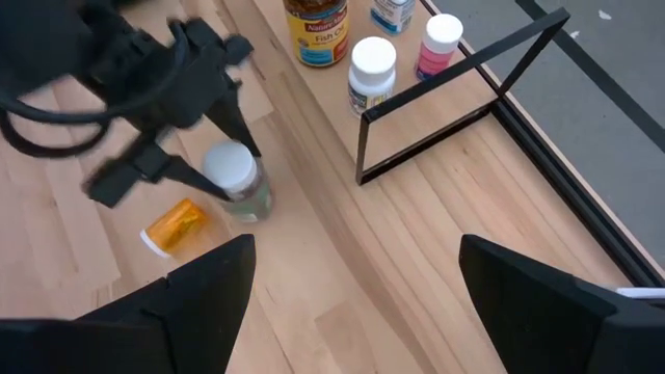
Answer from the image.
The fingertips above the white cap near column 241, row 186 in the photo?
no

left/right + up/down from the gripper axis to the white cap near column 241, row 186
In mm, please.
95 millimetres to the left / 55 millimetres down

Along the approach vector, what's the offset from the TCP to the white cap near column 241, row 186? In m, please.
0.208 metres

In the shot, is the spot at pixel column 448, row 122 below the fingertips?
no

